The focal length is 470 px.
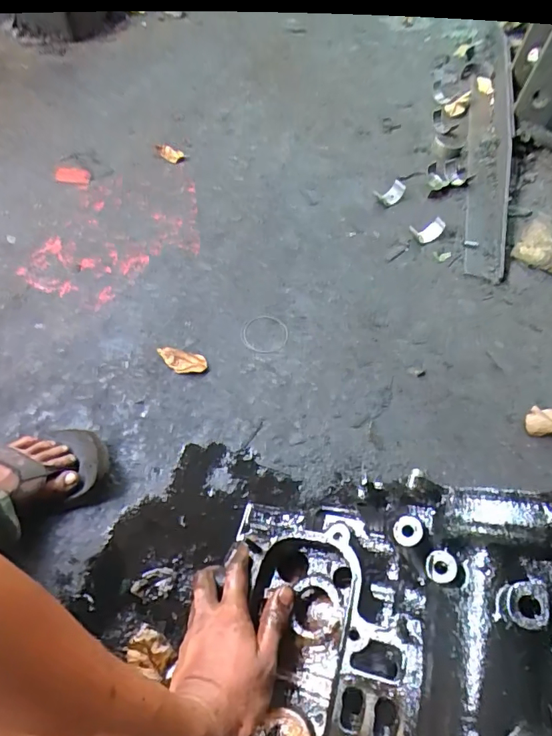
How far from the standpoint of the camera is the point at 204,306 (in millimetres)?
877

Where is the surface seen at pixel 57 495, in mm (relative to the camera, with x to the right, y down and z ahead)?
(-303, 178, 659)

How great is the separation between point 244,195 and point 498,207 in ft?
1.766

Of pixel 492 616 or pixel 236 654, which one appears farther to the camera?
pixel 236 654

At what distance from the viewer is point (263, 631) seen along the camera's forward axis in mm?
382

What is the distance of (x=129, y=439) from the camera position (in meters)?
0.728

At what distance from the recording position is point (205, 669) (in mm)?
356

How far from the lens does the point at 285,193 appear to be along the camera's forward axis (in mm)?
1010

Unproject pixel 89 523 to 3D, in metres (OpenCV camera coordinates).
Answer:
(-0.257, 0.215, 0.656)

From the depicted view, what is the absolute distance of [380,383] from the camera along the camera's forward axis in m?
0.797

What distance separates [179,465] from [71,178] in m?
0.707

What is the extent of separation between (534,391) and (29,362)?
843 mm

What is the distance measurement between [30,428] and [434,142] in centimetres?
100.1

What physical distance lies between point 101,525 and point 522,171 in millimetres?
1109

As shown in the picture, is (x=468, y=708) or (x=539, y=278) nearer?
(x=468, y=708)

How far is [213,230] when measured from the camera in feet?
3.305

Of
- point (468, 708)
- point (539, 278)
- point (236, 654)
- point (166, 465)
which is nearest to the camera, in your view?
point (468, 708)

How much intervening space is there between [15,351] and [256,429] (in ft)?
1.406

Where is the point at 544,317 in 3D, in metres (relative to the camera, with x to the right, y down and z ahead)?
(0.502, -0.094, 0.889)

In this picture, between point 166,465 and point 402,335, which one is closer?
point 166,465

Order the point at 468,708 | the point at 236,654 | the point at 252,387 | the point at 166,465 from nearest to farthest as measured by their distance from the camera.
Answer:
the point at 468,708
the point at 236,654
the point at 166,465
the point at 252,387

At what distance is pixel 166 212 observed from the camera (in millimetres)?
1032

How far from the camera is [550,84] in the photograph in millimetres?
1034
